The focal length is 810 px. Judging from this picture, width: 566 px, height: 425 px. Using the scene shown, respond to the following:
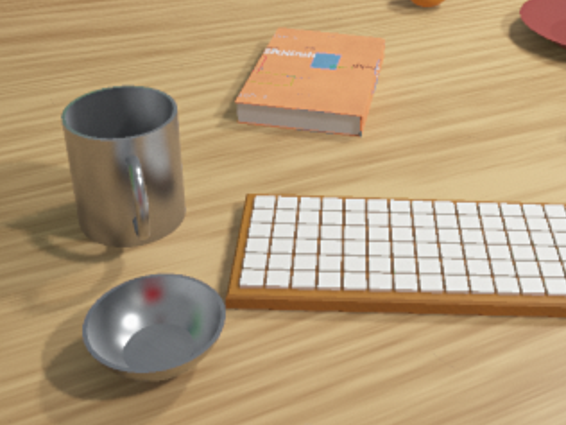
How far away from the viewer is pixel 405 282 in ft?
1.99

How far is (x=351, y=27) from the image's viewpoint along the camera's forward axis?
1020mm

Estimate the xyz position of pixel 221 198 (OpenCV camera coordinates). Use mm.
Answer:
(-53, -13, 724)

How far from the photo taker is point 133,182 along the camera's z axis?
60.5 cm

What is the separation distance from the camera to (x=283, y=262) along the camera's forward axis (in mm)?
627

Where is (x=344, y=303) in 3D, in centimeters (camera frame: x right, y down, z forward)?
(4.5, 6.6, 60.0)

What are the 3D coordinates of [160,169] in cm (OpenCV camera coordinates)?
(-9.4, -3.4, 64.4)

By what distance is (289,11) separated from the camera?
106.1cm

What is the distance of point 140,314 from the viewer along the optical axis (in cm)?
59.6

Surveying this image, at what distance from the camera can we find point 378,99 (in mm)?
867

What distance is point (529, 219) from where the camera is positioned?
665 millimetres

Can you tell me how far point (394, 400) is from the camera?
1.772ft
